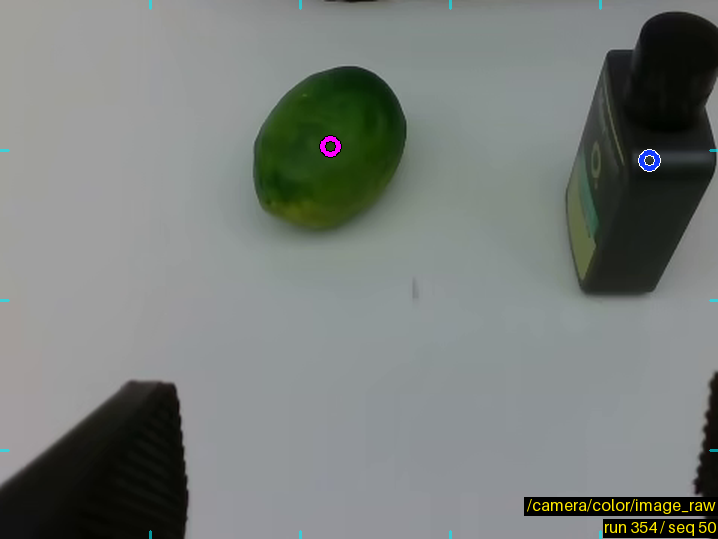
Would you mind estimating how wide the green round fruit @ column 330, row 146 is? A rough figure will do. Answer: The estimated width of the green round fruit @ column 330, row 146 is 6 cm.
